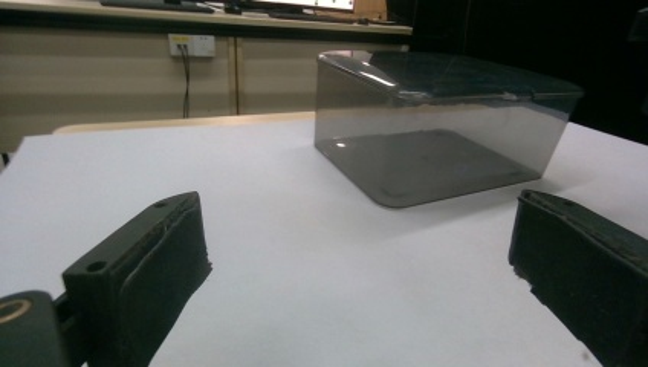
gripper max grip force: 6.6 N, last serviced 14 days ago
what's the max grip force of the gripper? 6.6 N
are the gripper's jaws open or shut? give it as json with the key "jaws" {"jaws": "open"}
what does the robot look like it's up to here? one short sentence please it seems to be lining up to reach for the see-through grey box on the white table.
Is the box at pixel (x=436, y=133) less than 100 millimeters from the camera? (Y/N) N
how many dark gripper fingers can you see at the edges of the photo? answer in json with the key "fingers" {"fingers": 2}
